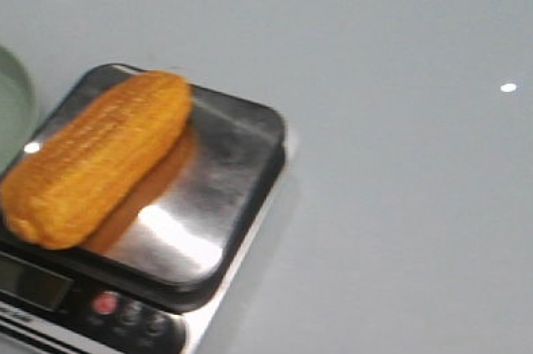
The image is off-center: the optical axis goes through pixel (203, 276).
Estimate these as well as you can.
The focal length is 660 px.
(1) Where is the corn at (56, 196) located with respect to the camera? Answer as x, y, z in centimetres, with axes x right, y down, z forward.
Solution: (-7.1, -3.8, 31.8)
